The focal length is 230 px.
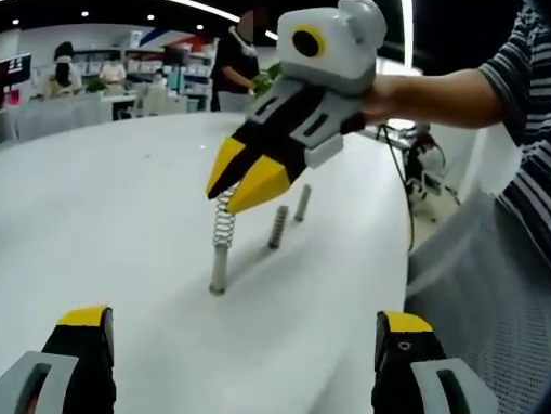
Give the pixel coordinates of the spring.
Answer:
(223, 221)

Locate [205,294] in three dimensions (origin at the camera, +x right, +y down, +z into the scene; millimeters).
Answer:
(-67, 86, 206)

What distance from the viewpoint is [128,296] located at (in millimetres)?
175

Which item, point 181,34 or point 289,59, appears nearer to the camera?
point 289,59

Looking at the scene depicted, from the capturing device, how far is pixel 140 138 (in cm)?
63.3

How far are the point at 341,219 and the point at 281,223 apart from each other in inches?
6.56

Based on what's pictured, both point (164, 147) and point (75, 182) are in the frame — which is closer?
point (75, 182)

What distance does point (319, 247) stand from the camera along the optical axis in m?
0.31

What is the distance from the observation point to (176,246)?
0.835 ft

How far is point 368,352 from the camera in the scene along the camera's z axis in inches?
6.91

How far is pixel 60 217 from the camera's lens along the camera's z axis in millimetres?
229

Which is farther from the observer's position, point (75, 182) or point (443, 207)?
point (443, 207)

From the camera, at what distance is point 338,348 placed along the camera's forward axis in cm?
17.8

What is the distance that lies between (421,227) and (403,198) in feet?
7.20

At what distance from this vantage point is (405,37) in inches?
108.34

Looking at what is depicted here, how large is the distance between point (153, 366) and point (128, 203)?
0.26 m

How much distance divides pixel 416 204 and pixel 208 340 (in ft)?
11.32

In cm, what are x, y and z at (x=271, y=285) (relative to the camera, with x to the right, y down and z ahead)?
(-0.4, 8.3, 23.5)

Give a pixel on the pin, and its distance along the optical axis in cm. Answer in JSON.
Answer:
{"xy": [217, 275], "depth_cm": 19.8}
